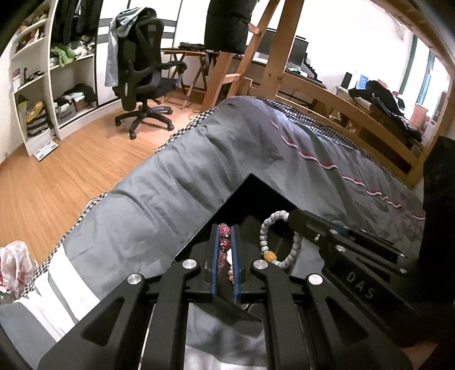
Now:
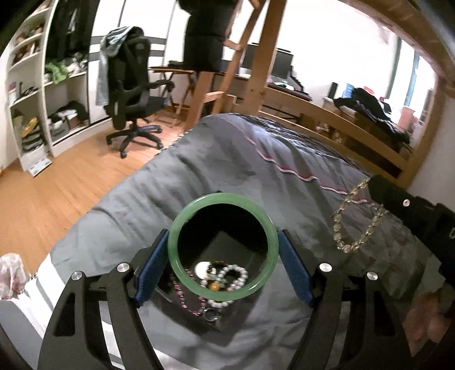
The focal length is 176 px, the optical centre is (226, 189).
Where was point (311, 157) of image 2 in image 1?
[330, 145]
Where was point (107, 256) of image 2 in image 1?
[131, 245]
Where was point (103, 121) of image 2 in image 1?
[111, 103]
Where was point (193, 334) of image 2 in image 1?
[223, 324]
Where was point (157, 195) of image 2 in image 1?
[185, 176]
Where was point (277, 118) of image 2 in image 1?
[294, 104]
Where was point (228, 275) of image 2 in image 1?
hidden
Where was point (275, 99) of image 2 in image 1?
[291, 85]
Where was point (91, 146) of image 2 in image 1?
[98, 127]
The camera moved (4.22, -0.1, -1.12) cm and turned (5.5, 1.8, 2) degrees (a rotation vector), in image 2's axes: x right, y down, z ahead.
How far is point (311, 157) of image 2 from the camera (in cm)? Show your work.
Same point in image 1: (330, 145)
Lens distortion: too large to triangulate
Estimated depth ≈ 56.7 cm
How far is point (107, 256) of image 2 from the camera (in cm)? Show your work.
Same point in image 1: (131, 245)
Lens distortion: too large to triangulate
Estimated depth ≈ 18.1 cm
